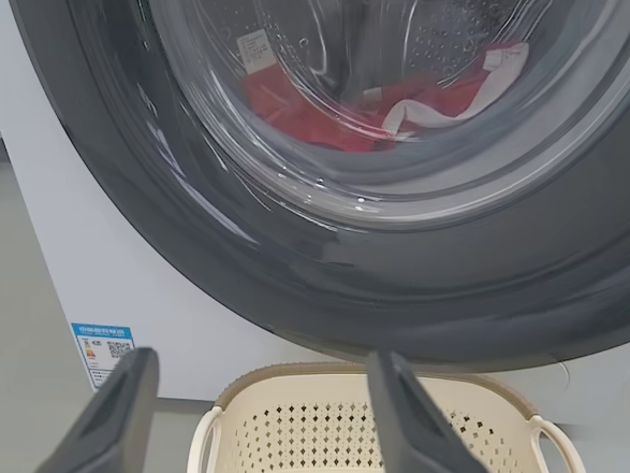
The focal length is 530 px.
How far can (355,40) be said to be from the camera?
1.444ft

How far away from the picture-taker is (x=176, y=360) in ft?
1.74

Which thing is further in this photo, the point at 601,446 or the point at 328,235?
the point at 601,446

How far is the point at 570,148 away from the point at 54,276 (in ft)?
1.46

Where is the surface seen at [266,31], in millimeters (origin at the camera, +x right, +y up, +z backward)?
(-39, 164, -450)

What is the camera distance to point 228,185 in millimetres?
397

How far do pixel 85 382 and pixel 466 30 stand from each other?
0.56 m

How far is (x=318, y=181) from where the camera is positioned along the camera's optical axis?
42.8 centimetres

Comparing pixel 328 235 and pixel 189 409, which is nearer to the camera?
pixel 328 235

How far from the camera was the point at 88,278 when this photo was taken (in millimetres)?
479

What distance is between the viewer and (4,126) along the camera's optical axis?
40.3cm

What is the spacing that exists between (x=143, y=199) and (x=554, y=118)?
0.30 m

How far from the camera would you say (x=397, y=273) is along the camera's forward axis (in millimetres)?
410

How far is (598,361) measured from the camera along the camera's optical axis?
1.668ft

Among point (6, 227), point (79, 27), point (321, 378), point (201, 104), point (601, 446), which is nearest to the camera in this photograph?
point (79, 27)

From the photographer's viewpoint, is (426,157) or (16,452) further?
(16,452)

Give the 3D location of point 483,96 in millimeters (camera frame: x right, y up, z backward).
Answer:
(125, 102, -418)

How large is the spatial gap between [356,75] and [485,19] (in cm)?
10.1

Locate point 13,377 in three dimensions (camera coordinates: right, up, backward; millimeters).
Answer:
(-388, -180, -626)

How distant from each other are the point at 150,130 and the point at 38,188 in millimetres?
129

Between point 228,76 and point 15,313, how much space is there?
1.761 feet

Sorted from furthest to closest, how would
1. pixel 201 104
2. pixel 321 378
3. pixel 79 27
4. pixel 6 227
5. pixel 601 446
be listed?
pixel 6 227
pixel 601 446
pixel 321 378
pixel 201 104
pixel 79 27

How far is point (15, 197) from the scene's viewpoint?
3.413 feet
